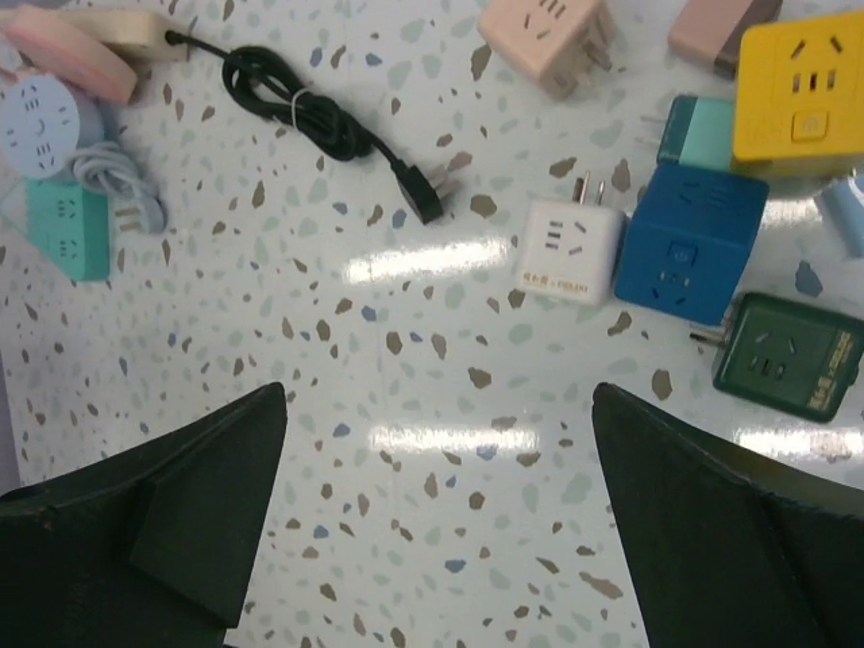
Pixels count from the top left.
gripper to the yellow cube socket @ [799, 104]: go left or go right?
Right

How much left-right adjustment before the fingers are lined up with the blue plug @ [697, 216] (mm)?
Right by 129 mm

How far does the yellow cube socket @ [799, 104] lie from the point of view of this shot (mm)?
231 mm

